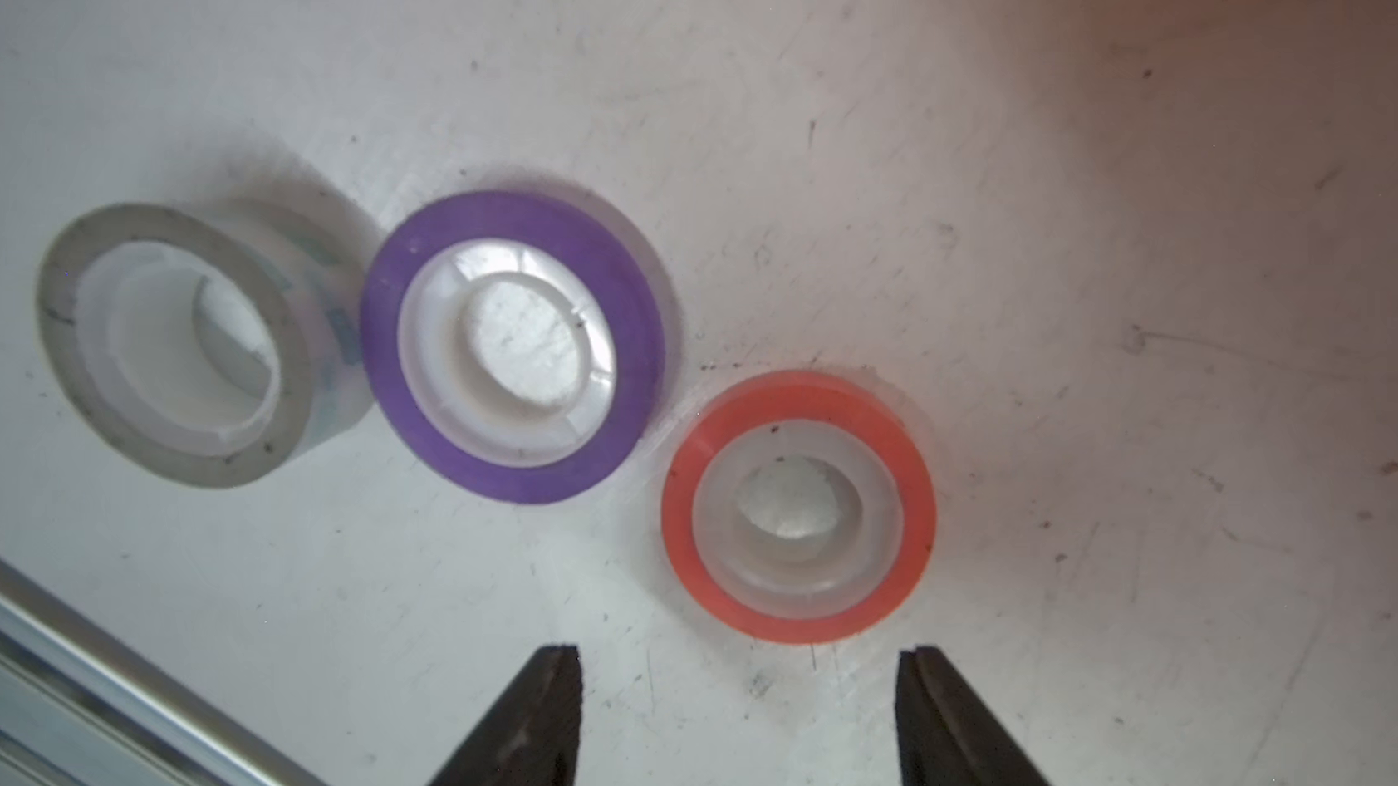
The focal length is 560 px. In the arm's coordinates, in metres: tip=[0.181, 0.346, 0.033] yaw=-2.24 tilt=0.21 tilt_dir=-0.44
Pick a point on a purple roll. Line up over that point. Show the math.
Purple roll: at (490, 244)
Going straight down, the gripper lands at: (762, 604)
Gap right in the image ~ -0.048 m
Gap up in the image ~ 0.067 m
Image right, in the arm's axes = (cos(yaw), sin(yaw)) = (cos(-2.24), sin(-2.24)) = (-0.620, -0.784)
Image up, in the arm's axes = (-sin(yaw), cos(yaw)) = (0.784, -0.620)
Move = gap right * image right + gap up * image up = -0.048 * (-0.620, -0.784) + 0.067 * (0.784, -0.620) = (0.082, -0.004) m
New position = tip + move = (0.181, 0.346) + (0.082, -0.004) = (0.263, 0.342) m
Length of the move = sqrt(0.082**2 + (-0.004)**2) = 0.082 m
Lined up already (within 0.02 m)? 0.082 >= 0.02, so no
